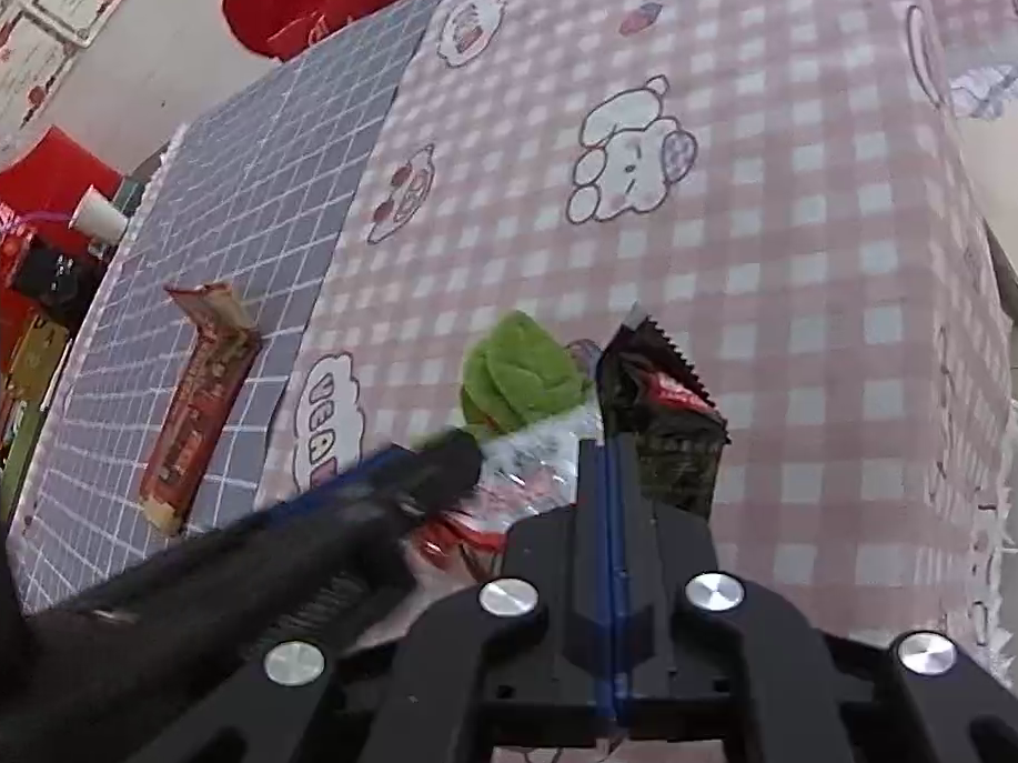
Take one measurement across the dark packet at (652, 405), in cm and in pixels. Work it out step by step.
True span ≈ 4.1 cm
Endpoints: (611, 340), (713, 501)
Span in the image = √((713 - 611)² + (501 - 340)²) = 191 px
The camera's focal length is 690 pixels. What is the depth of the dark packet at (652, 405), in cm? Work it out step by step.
Depth = focal length × true span / span in the image = 690 × 4.1 / 191 = 14.8 cm
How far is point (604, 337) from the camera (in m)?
0.25
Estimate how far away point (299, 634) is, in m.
0.09
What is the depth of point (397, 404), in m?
0.30
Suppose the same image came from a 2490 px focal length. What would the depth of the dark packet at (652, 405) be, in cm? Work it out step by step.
Depth = focal length × true span / span in the image = 2490 × 4.1 / 191 = 53.5 cm
